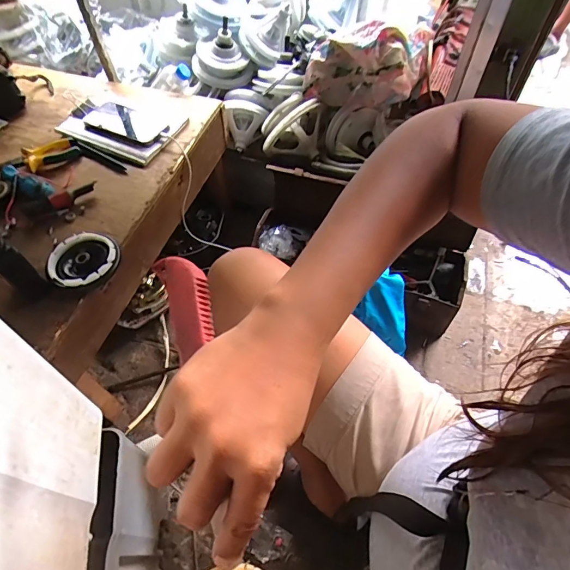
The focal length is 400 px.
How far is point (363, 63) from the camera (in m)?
0.763
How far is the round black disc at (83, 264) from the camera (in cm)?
61.4
